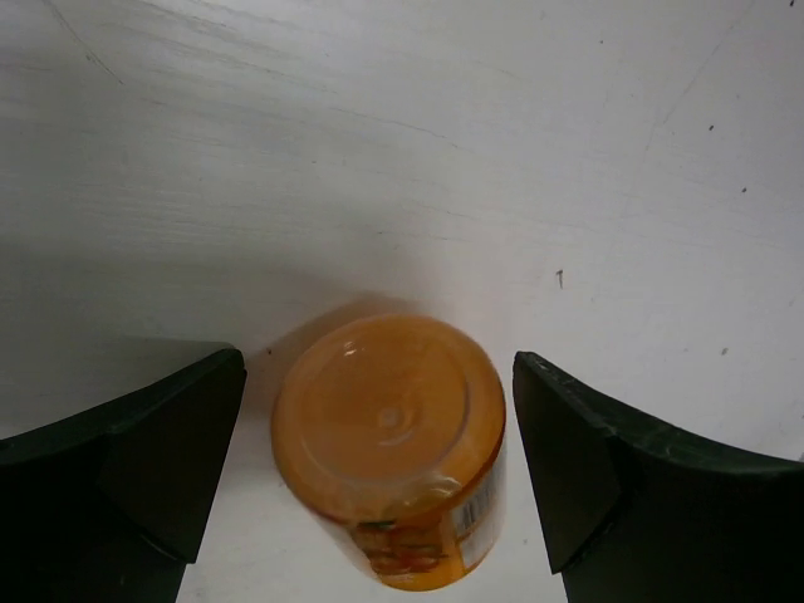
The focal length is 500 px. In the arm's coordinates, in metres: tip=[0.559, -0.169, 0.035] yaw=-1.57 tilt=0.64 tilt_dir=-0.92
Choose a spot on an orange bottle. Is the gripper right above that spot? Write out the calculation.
Orange bottle: pixel (390, 421)
Going straight down, the gripper lands at: (374, 361)
Offset right in the image ≈ -0.007 m (as if seen from straight overhead; perspective puts the point's pixel right of the landing spot)
Offset up in the image ≈ -0.003 m
Image right, in the arm's axes = (cos(yaw), sin(yaw)) = (cos(-1.57), sin(-1.57)) = (0.001, -1.000)
Image up, in the arm's axes = (-sin(yaw), cos(yaw)) = (1.000, 0.001)
Move = offset right · image right + offset up · image up = -0.007 · (0.001, -1.000) + (-0.003) · (1.000, 0.001) = (-0.003, 0.007) m
Target = tip + move = (0.559, -0.169) + (-0.003, 0.007) = (0.556, -0.162) m
Distance to move = √((-0.003)² + 0.007²) = 0.008 m
Lined up (within 0.02 m)? 0.008 < 0.02, so yes
